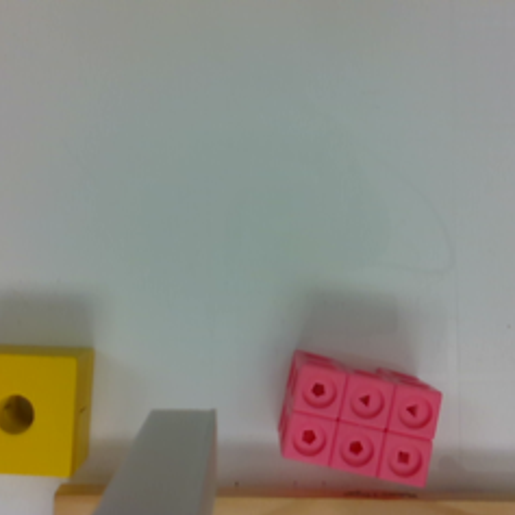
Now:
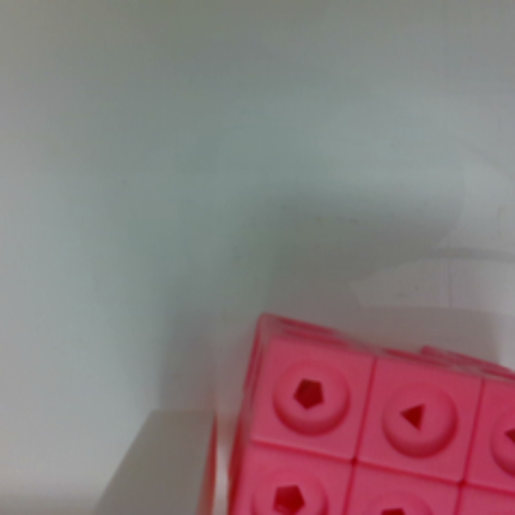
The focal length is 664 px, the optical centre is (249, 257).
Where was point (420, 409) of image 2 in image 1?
[368, 397]
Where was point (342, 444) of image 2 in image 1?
[332, 412]
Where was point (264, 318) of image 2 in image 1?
[297, 353]
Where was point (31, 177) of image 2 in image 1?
[181, 279]
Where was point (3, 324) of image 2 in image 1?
[166, 353]
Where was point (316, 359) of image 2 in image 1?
[321, 374]
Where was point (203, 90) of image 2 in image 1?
[267, 236]
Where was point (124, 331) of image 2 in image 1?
[226, 357]
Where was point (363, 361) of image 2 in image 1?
[343, 375]
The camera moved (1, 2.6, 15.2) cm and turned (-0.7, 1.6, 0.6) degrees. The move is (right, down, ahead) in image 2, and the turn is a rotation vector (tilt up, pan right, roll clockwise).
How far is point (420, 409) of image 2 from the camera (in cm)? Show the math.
Match in image 1: (368, 397)
Lens distortion: small
Without the rotation = (368, 397) rotated by (0.7, -1.6, -0.6) degrees = (350, 387)
Disparity in x = 350 - 420 = -70 px
Pixels from centre = 350 - 249 = 101 px
Depth = (focal length * move right - pixels from centre * move ahead) / disparity = (664 * 1 - 101 * 15.2) / (-70) = (664 - 1535.2) / (-70) = -871.2 / (-70) = 12.4 cm
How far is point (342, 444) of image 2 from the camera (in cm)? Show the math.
Match in image 1: (332, 412)
Lens distortion: small
Without the rotation = (332, 412) rotated by (0.7, -1.6, -0.6) degrees = (315, 402)
Disparity in y = 402 - 444 = -42 px
Pixels from centre = 402 - 257 = 145 px
Depth = (focal length * move down - pixels from centre * move ahead) / disparity = (664 * 2.6 - 145 * 15.2) / (-42) = (1726.4 - 2204) / (-42) = -477.6 / (-42) = 11.4 cm
